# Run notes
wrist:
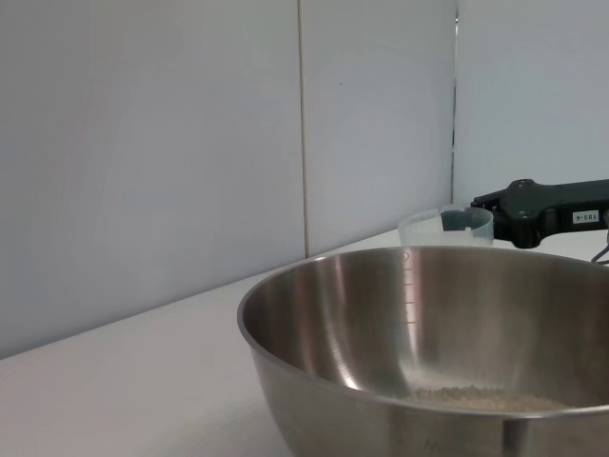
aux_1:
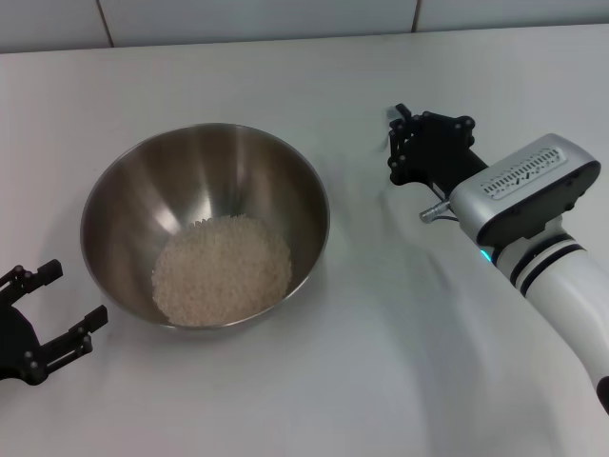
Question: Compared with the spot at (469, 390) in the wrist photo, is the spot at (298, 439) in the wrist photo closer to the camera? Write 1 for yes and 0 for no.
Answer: 1

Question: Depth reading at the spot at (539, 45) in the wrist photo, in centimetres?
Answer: Approximately 84.7 cm.

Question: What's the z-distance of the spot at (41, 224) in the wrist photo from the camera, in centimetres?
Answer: Approximately 47.1 cm.

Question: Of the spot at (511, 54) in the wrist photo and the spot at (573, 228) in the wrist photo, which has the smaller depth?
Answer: The spot at (573, 228) in the wrist photo.

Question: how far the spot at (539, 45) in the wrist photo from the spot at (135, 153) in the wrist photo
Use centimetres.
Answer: Approximately 62.4 cm.

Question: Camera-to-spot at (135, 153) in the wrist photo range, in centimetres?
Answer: Approximately 52.1 cm.

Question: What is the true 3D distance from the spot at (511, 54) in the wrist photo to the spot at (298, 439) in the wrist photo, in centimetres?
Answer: Approximately 79.4 cm.

